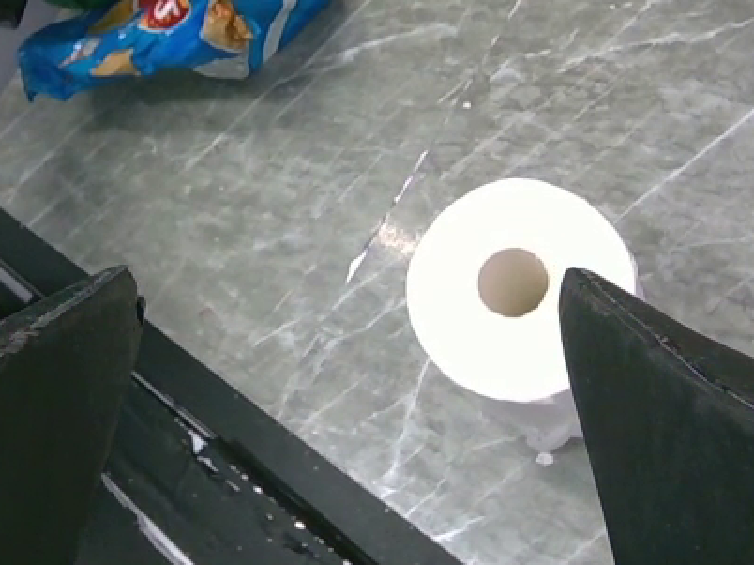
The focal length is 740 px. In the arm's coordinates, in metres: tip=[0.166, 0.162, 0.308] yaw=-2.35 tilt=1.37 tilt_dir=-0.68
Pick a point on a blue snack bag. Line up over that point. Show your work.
Blue snack bag: pixel (214, 21)
Spot straight below the gripper: (608, 466)
Error right in the image: about -0.214 m
Error up in the image: about 0.295 m
Image right, in the arm's axes = (cos(yaw), sin(yaw)) = (cos(-2.35), sin(-2.35)) = (-0.703, -0.711)
Image up, in the arm's axes = (-sin(yaw), cos(yaw)) = (0.711, -0.703)
Move = error right * image right + error up * image up = -0.214 * (-0.703, -0.711) + 0.295 * (0.711, -0.703) = (0.360, -0.055) m
Target = tip + move = (0.166, 0.162) + (0.360, -0.055) = (0.526, 0.107) m
Distance to move = sqrt(0.360^2 + (-0.055)^2) = 0.364 m
Lined up already (within 0.02 m)? 0.364 >= 0.02, so no
